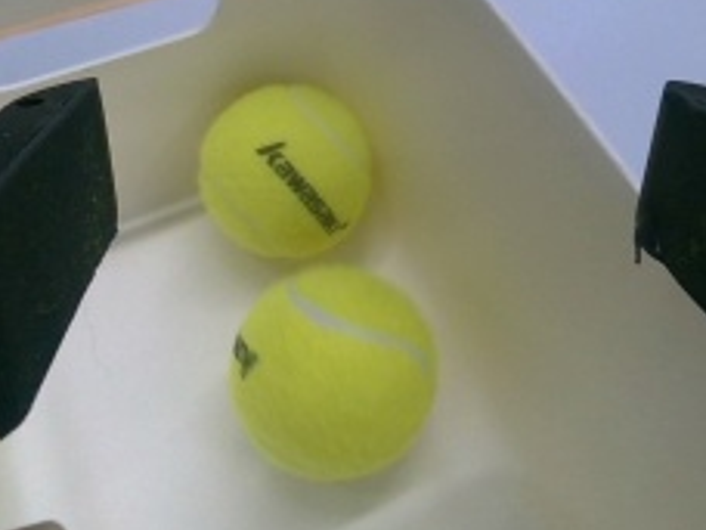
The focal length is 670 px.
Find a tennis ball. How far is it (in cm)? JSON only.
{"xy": [332, 370], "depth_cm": 20.2}
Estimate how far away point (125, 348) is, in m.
0.264
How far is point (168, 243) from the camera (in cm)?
28.4
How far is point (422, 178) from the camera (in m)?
0.230
